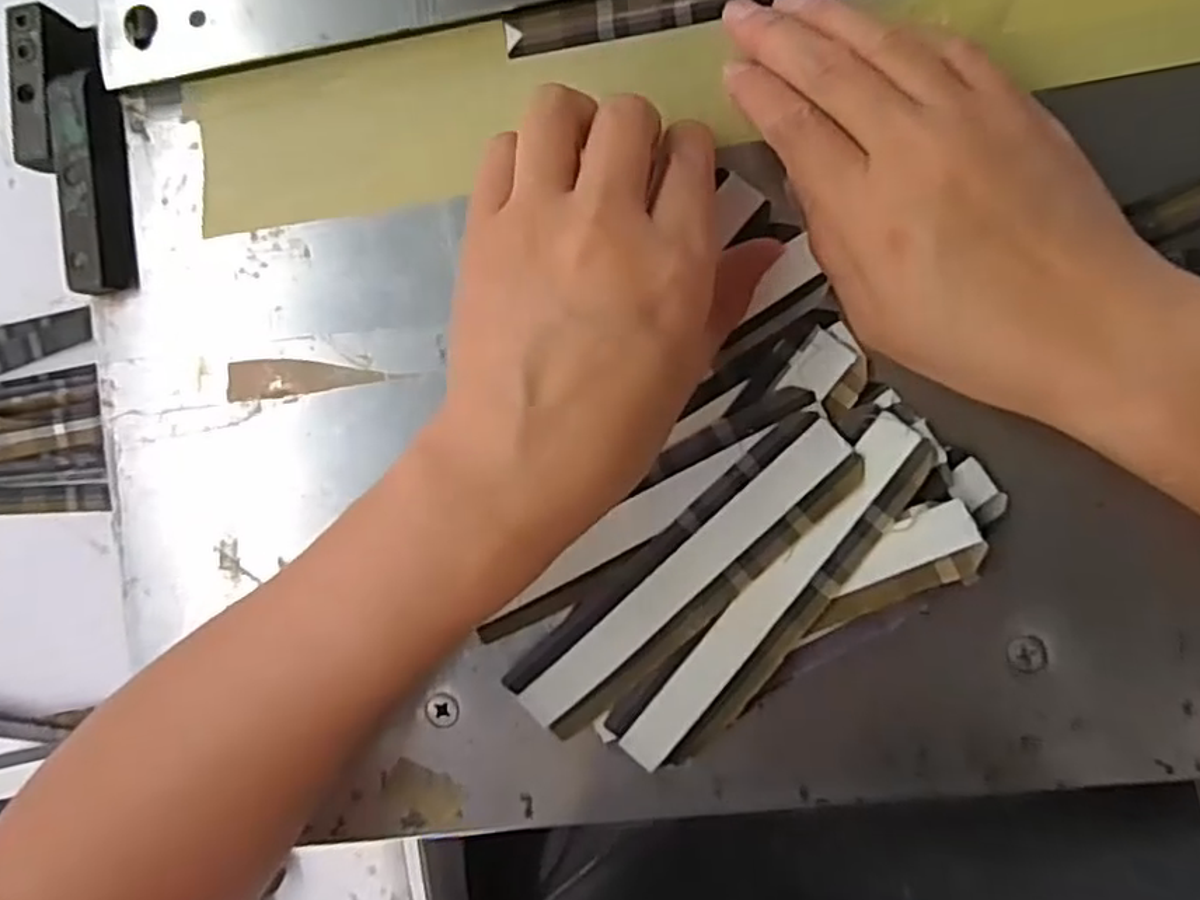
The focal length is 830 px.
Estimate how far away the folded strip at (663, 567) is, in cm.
28.2
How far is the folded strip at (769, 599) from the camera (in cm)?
27.6
